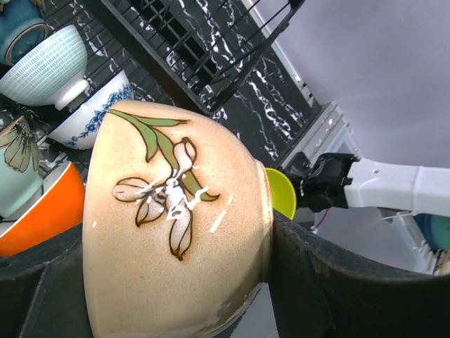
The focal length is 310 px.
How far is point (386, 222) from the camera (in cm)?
77.8
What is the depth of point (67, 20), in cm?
43.2
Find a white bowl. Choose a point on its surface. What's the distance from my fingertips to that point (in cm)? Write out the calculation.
Where the fingertips would meet: at (191, 208), depth ≈ 14.9 cm
White bowl: at (74, 133), depth ≈ 32.2 cm
Ahead = object depth − fingertip depth = 32.2 − 14.9 = 17.3 cm
Right of the fingertips ≈ -12.7 cm
Down from the fingertips ≈ -5.8 cm
Distance = √(ahead² + right² + down²) = √(17.3² + (-12.7)² + (-5.8)²) = 22.2 cm
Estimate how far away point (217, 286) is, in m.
0.10
